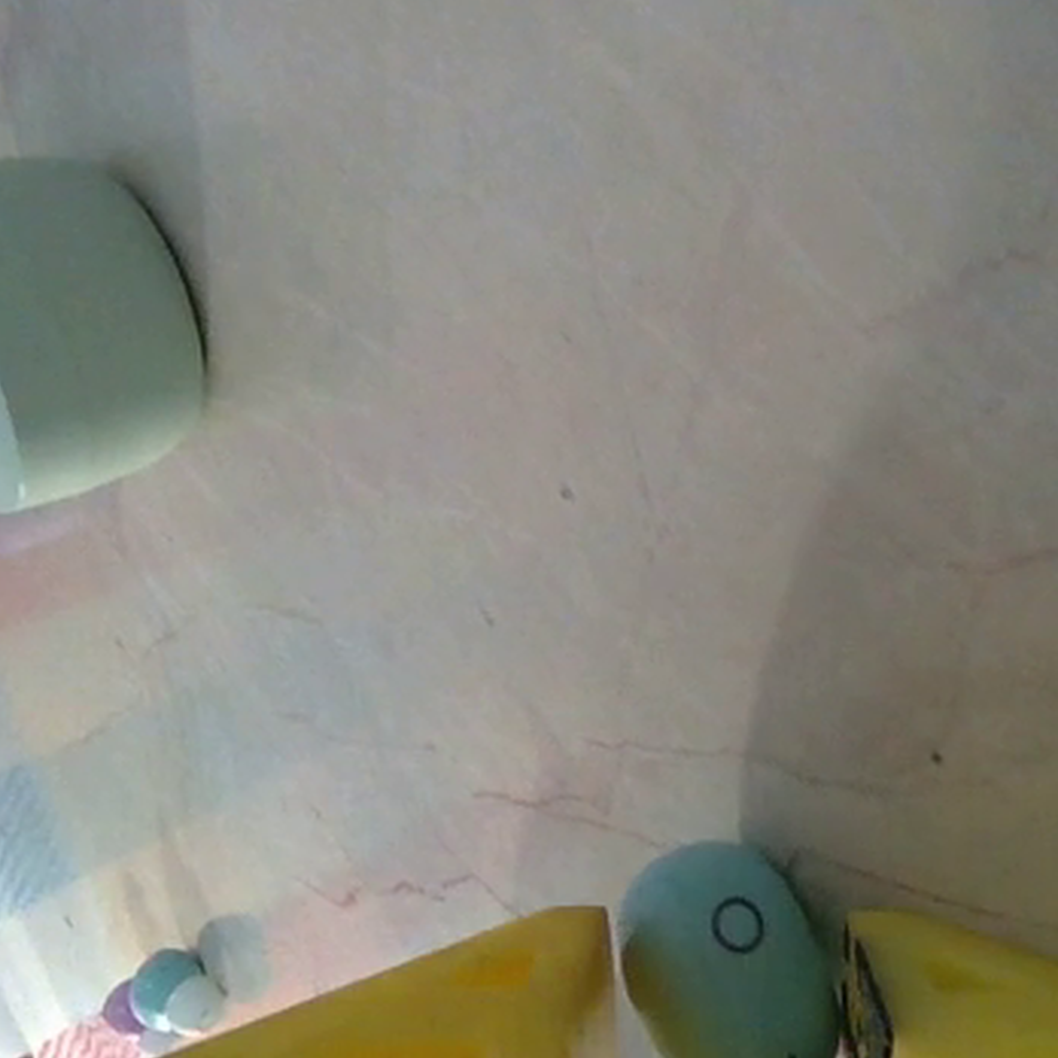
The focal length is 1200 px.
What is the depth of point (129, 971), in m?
0.35
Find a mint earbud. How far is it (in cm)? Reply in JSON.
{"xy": [731, 977], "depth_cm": 9.0}
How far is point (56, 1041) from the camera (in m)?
0.58
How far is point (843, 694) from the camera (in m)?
0.09
